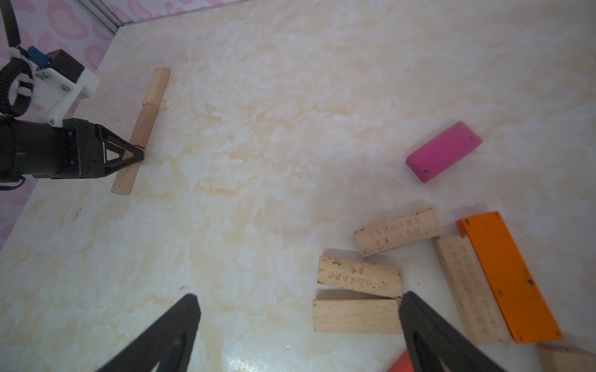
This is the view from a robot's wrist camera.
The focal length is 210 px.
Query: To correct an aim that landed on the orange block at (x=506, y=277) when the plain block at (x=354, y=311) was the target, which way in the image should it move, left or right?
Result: left
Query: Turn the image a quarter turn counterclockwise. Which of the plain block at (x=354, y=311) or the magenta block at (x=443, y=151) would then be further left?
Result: the magenta block
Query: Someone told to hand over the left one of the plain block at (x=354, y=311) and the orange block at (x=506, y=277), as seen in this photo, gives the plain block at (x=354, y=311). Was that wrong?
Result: no
